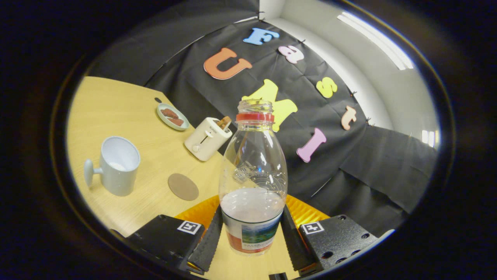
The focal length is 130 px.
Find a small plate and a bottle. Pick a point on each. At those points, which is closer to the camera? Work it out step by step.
Small plate: at (163, 106), depth ≈ 53.2 cm
Bottle: at (254, 173), depth ≈ 8.8 cm
Compare the depths: 8.8 < 53.2
Closer to the camera: bottle
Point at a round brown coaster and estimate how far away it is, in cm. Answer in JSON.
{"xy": [183, 188], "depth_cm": 28.9}
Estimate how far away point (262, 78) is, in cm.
79.8
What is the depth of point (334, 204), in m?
0.736
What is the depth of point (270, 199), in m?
0.088
